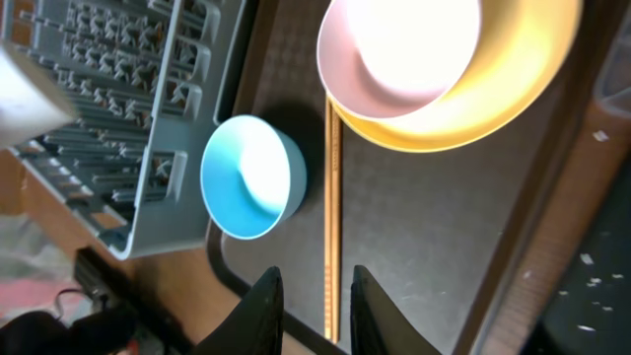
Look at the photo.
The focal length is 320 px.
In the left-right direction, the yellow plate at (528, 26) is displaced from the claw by 14.9 cm right.
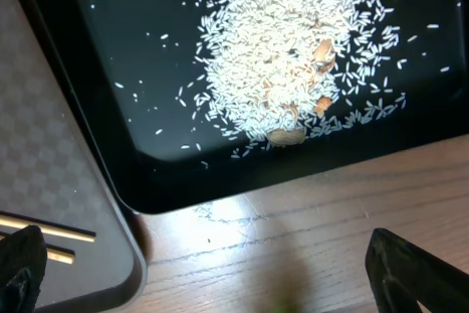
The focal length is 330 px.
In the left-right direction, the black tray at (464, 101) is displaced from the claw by 19.1 cm right.
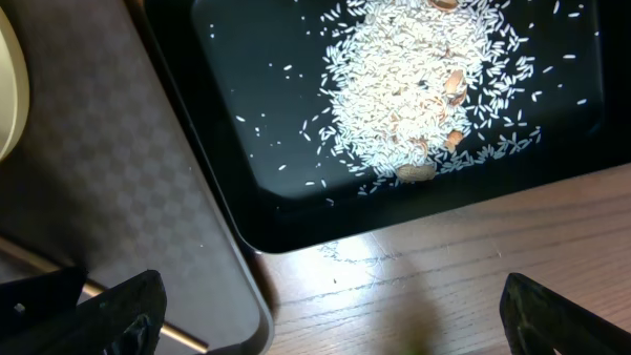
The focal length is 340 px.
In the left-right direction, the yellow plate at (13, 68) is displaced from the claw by 21.2 cm left.
